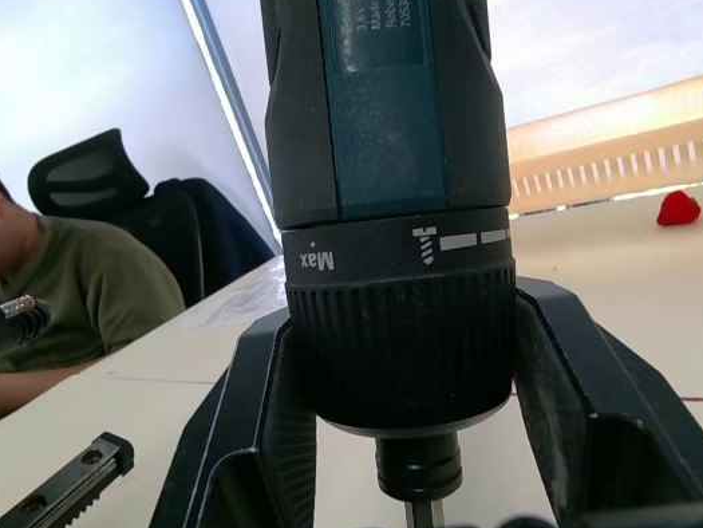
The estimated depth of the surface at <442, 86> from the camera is 7.4 cm.
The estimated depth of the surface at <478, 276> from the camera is 7.7 cm.
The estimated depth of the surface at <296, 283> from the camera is 8.3 cm.
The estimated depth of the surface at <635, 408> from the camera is 6.0 cm.
